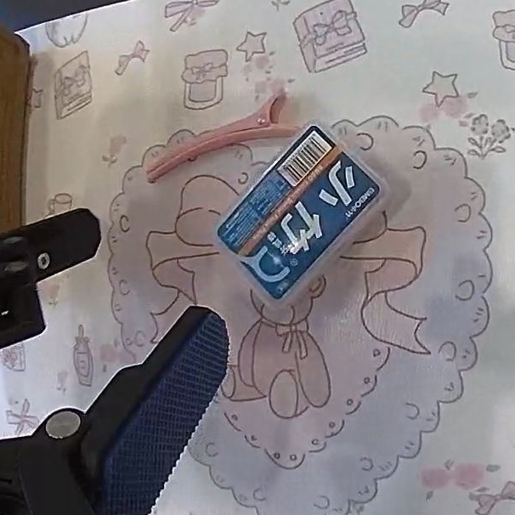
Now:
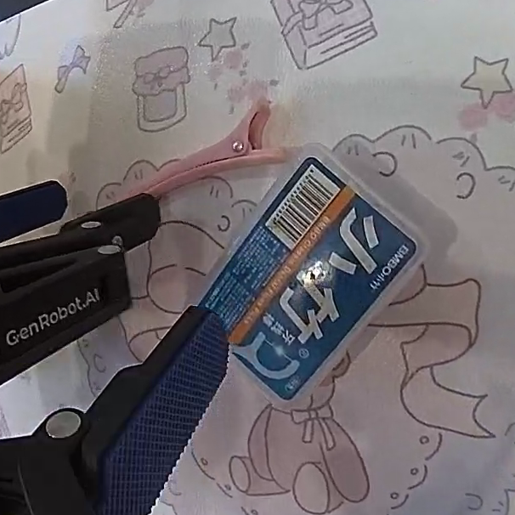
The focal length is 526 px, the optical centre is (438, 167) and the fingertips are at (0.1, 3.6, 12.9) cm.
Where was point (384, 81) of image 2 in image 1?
[369, 84]
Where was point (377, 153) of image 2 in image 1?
[360, 133]
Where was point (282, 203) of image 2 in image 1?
[290, 156]
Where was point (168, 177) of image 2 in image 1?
[204, 141]
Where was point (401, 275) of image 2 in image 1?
[368, 209]
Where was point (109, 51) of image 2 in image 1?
[164, 47]
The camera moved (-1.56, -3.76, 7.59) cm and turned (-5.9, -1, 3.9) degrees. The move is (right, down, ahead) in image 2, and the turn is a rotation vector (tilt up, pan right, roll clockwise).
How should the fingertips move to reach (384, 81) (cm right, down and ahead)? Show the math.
Match in image 1: (369, 84)
Lens distortion: small
Without the rotation = (369, 84) rotated by (5.9, 1, -3.9) degrees = (369, 32)
Parallax in y = 32 − 81 = -49 px
Pixels from centre = 32 − 167 = -135 px
Depth = (focal length × move down − pixels from centre × move ahead) / parallax = (526 × (-3.76) − (-135) × 7.59) / (-49) = (-1977.76 − (-1024.65)) / (-49) = -953.11 / (-49) = 19.5 cm
Right of the camera = (x − centre x) × depth / focal length = (384 − 438) × 19.5 / 526 = -2.0 cm
Down from the camera = (y − centre y) × depth / focal length = (81 − 167) × 19.5 / 526 = -3.2 cm
Offset = (right, down, depth) − fingertips = (-2.0, -3.2, 19.5) − (0.1, 3.6, 12.9) = (-2.1, -6.8, 6.6) cm
Would closing now pinch that exact spot? no
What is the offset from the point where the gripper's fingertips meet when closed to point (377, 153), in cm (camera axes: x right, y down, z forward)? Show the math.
Match in image 1: (360, 133)
Lens distortion: small
Without the rotation = (360, 133) rotated by (5.9, 1, -3.9) degrees = (365, 83)
Parallax in y = 83 − 153 = -70 px
Pixels from centre = 83 − 167 = -84 px
Depth = (focal length × move down − pixels from centre × move ahead) / parallax = (526 × (-3.76) − (-84) × 7.59) / (-70) = (-1977.76 − (-637.56)) / (-70) = -1340.2 / (-70) = 19.1 cm
Right of the camera = (x − centre x) × depth / focal length = (377 − 438) × 19.1 / 526 = -2.2 cm
Down from the camera = (y − centre y) × depth / focal length = (153 − 167) × 19.1 / 526 = -0.5 cm
Offset = (right, down, depth) − fingertips = (-2.2, -0.5, 19.1) − (0.1, 3.6, 12.9) = (-2.3, -4.1, 6.2) cm
Would closing now pinch that exact spot? no
